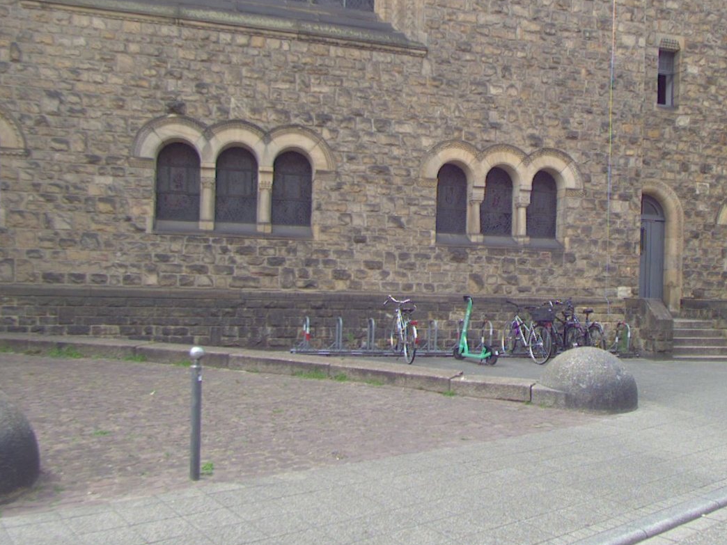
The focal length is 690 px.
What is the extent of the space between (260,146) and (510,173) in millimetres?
5189

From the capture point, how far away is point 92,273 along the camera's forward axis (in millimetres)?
12491

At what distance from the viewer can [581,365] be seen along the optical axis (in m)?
8.40

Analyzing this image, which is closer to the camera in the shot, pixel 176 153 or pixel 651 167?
pixel 176 153

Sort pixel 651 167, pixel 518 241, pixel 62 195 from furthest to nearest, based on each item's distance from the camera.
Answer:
pixel 651 167 > pixel 518 241 > pixel 62 195

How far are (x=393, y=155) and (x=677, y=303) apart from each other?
7.85 metres

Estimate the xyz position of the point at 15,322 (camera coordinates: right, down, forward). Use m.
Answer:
(-5.82, 0.82, 12.14)

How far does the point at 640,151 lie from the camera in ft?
48.0

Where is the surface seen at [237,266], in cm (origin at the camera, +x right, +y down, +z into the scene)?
(-230, -9, 1295)

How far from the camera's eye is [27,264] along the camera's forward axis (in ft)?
40.4

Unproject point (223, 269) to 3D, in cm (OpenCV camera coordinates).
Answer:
(-253, -6, 1289)

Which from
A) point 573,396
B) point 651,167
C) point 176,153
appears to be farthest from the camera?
point 651,167

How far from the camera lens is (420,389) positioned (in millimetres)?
8965

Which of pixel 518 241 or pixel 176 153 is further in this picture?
pixel 518 241

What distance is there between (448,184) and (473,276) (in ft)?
6.24

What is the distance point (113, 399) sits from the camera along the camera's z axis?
7232 mm

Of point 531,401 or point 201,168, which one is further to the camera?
point 201,168

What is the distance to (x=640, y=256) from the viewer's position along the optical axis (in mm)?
16017

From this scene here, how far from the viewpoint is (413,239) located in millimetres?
13625

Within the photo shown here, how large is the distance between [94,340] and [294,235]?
13.7 ft

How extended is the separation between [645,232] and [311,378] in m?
10.4

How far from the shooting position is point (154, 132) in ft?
41.8

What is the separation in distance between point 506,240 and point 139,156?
7120 millimetres
